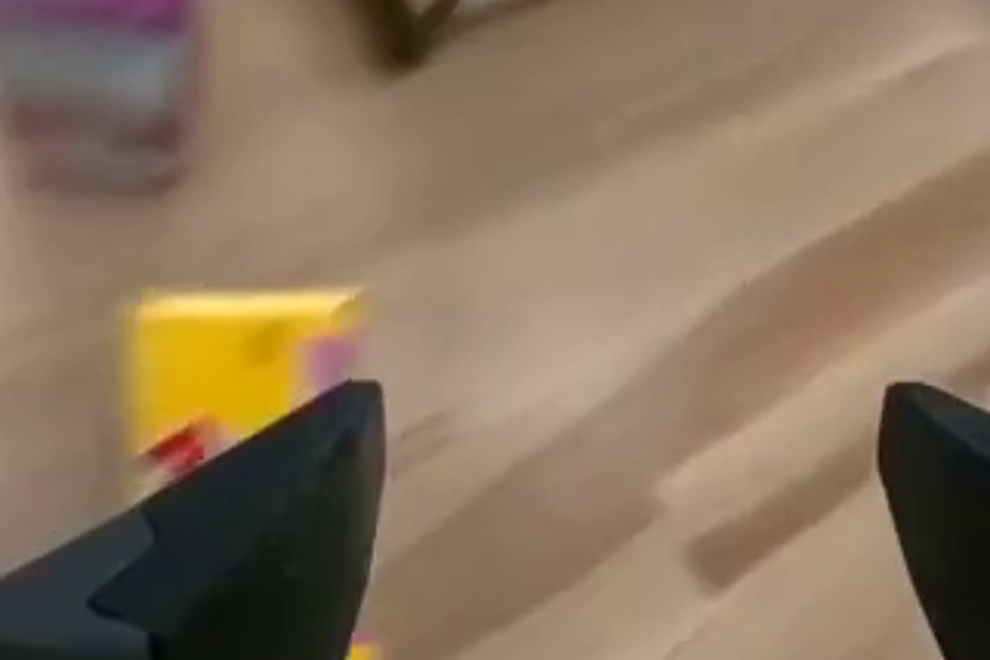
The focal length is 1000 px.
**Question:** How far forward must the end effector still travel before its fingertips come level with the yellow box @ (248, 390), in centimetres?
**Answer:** 6.5 cm

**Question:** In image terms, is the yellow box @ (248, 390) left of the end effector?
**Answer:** yes

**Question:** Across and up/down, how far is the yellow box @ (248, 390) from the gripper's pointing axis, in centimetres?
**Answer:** 6.6 cm to the left and 2.9 cm down

